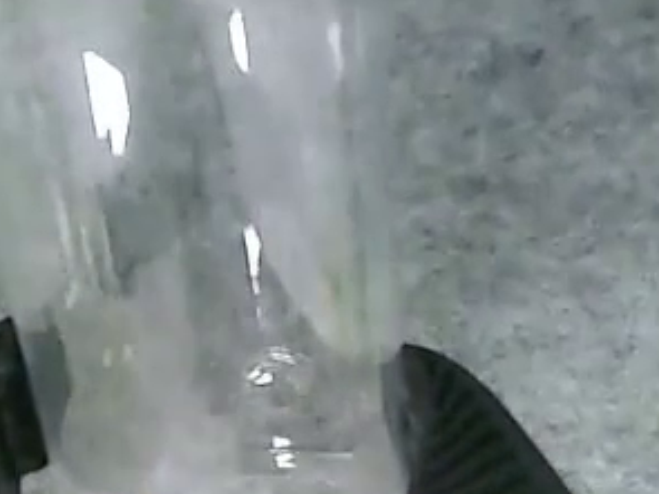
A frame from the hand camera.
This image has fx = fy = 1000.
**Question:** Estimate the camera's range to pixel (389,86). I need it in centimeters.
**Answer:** Approximately 11.7 centimeters.

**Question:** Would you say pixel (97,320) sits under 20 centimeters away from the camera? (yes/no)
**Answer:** Yes.

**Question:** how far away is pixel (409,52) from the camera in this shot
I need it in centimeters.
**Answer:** Approximately 11.7 centimeters.

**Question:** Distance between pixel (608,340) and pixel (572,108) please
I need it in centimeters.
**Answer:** Approximately 3.3 centimeters.

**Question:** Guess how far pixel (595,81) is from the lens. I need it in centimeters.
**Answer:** Approximately 12.0 centimeters.

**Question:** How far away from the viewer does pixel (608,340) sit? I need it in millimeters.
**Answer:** Approximately 137 millimeters.

